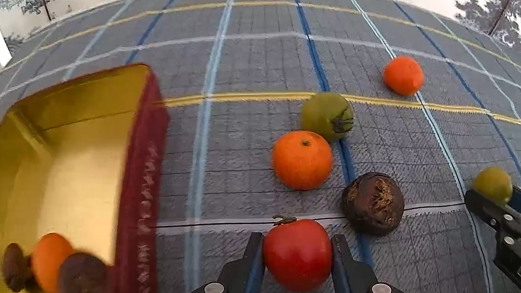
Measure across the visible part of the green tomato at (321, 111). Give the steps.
Physical size: about 3.8 cm
Endpoints: (303, 103), (352, 127)
Apparent size = sqrt((352 - 303)^2 + (127 - 103)^2) = 55 px
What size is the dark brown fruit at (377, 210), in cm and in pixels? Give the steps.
Physical size: about 3.9 cm
Endpoints: (356, 178), (392, 232)
Apparent size = sqrt((392 - 356)^2 + (232 - 178)^2) = 65 px
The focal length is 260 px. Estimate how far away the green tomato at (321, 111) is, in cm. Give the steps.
Depth = focal length * physical size / apparent size = 260 * 3.8 / 55 = 18.0 cm
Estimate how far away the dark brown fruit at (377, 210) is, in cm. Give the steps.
Depth = focal length * physical size / apparent size = 260 * 3.9 / 65 = 15.6 cm
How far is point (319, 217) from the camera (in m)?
0.157
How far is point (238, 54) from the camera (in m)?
0.237
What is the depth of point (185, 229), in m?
0.142
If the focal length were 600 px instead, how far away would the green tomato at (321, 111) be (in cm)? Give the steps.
Depth = focal length * physical size / apparent size = 600 * 3.8 / 55 = 41.5 cm
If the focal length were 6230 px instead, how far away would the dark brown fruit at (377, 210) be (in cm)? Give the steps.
Depth = focal length * physical size / apparent size = 6230 * 3.9 / 65 = 373.8 cm
